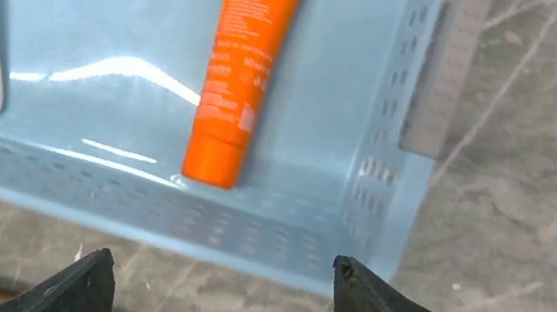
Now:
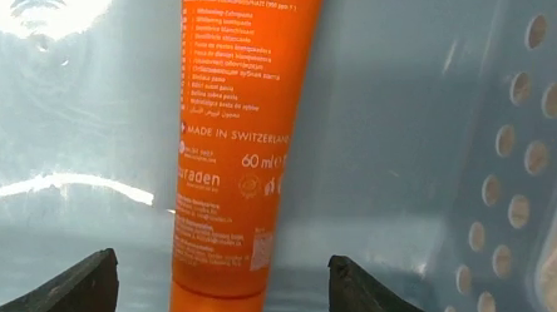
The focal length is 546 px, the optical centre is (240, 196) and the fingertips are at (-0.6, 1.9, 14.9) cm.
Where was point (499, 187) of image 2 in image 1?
[392, 103]
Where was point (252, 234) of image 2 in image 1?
[243, 106]
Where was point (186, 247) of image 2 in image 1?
[203, 109]
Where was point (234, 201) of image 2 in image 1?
[236, 83]
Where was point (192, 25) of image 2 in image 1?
out of view
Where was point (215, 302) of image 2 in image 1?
[214, 142]
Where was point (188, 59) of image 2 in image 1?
[225, 6]
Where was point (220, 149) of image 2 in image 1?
[233, 53]
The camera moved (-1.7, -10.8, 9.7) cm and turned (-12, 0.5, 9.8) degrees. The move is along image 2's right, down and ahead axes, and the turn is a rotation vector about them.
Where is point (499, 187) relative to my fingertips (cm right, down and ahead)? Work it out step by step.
Same point in image 1: (392, 103)
Lens distortion: small
Corrected for the turn = (392, 103) rotated by (12, -0.5, -9.8) degrees = (367, -46)
Parallax in y = -46 - 187 = -233 px
Pixels from centre = -46 - 196 = -242 px
Depth = (focal length * move down - pixels from centre * move ahead) / parallax = (546 * (-10.8) - (-242) * 9.7) / (-233) = (-5896.8 - (-2347.4)) / (-233) = -3549.4 / (-233) = 15.2 cm
Right of the camera = (x - centre x) * depth / focal length = (499 - 240) * 15.2 / 546 = 7.2 cm
Down from the camera = (y - centre y) * depth / focal length = (187 - 196) * 15.2 / 546 = -0.3 cm
From the fingertips = (right, down, depth) - fingertips = (7.2, -0.3, 15.2) - (-0.6, 1.9, 14.9) = (7.8, -2.2, 0.3) cm
Between the fingers? no
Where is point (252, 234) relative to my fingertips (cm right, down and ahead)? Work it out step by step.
Same point in image 1: (243, 106)
Lens distortion: small
Corrected for the turn = (243, 106) rotated by (12, -0.5, -9.8) degrees = (212, -16)
Parallax in y = -16 - 234 = -250 px
Pixels from centre = -16 - 196 = -212 px
Depth = (focal length * move down - pixels from centre * move ahead) / parallax = (546 * (-10.8) - (-212) * 9.7) / (-250) = (-5896.8 - (-2056.4)) / (-250) = -3840.4 / (-250) = 15.4 cm
Right of the camera = (x - centre x) * depth / focal length = (252 - 240) * 15.4 / 546 = 0.3 cm
Down from the camera = (y - centre y) * depth / focal length = (234 - 196) * 15.4 / 546 = 1.1 cm
From the fingertips = (right, down, depth) - fingertips = (0.3, 1.1, 15.4) - (-0.6, 1.9, 14.9) = (0.9, -0.8, 0.5) cm
Between the fingers? maybe
